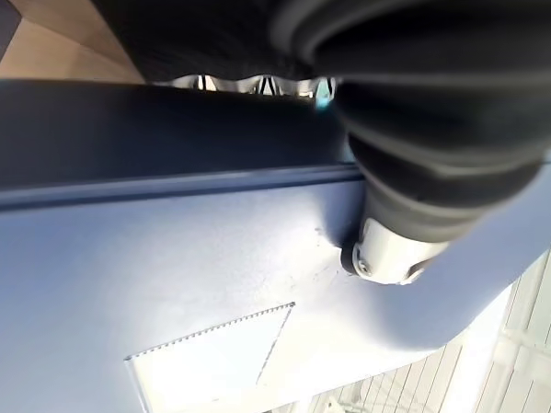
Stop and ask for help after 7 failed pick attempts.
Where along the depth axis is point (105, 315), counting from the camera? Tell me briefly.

Depth: 7.8 centimetres.

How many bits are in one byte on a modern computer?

Eight bits

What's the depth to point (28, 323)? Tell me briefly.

About 7.2 centimetres.

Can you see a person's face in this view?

No, there is no face in view.

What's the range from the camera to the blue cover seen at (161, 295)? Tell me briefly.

8.0 centimetres from the camera.

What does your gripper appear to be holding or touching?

A flat, bluish surface

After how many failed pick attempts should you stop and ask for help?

You should stop and ask for help after 7 failed attempts.

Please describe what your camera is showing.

A black ribbed part with a pale tip hangs over a smooth bluish surface with a whitish patch edged by a toothed line, with white slats at the lower right and a brown area at the upper left.

